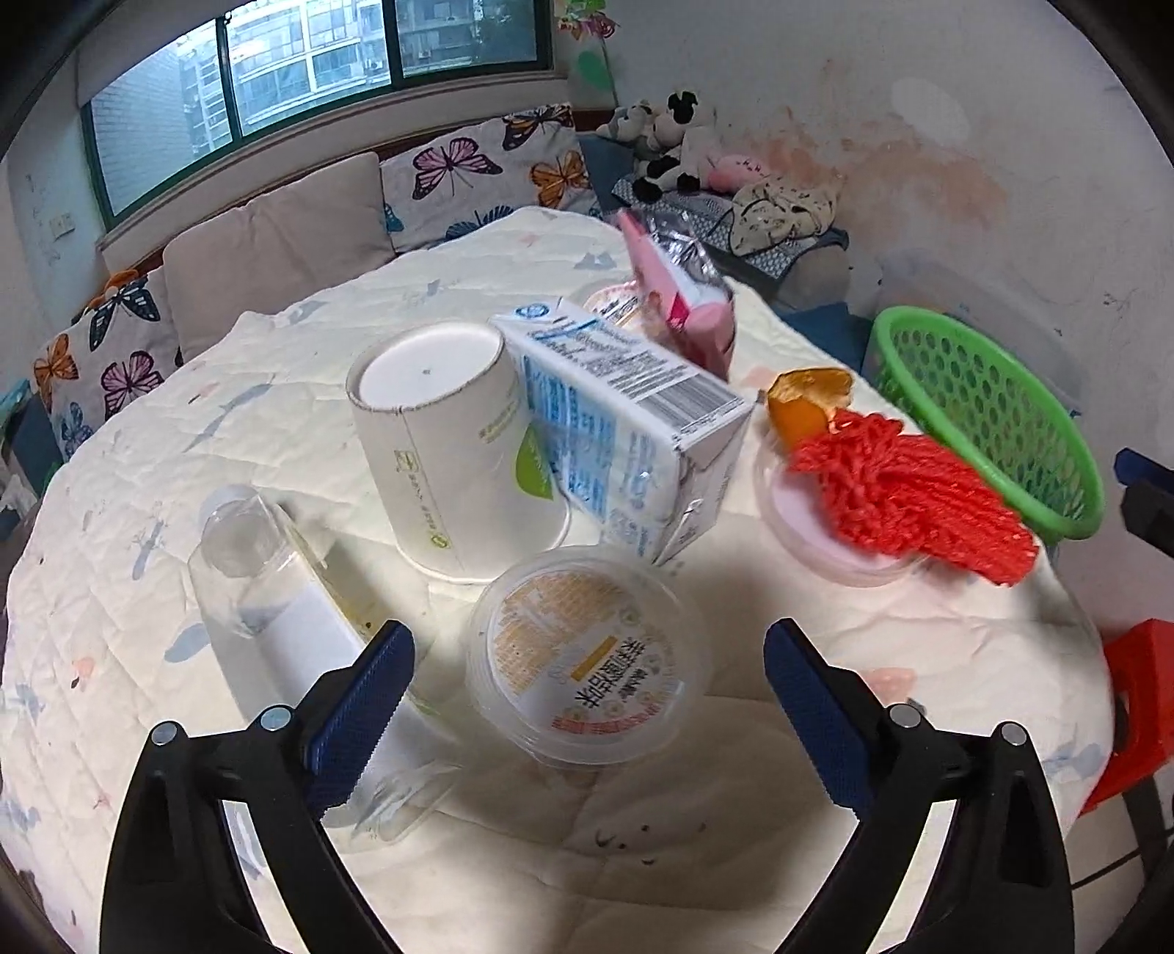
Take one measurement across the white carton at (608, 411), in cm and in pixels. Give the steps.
Actual size: about 6.9 cm
Edges: (565, 492), (647, 339)
Size in the image = sqrt((647 - 565)^2 + (492 - 339)^2) = 174 px
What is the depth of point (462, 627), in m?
0.160
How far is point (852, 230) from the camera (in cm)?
81.2
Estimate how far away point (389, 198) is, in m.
0.797
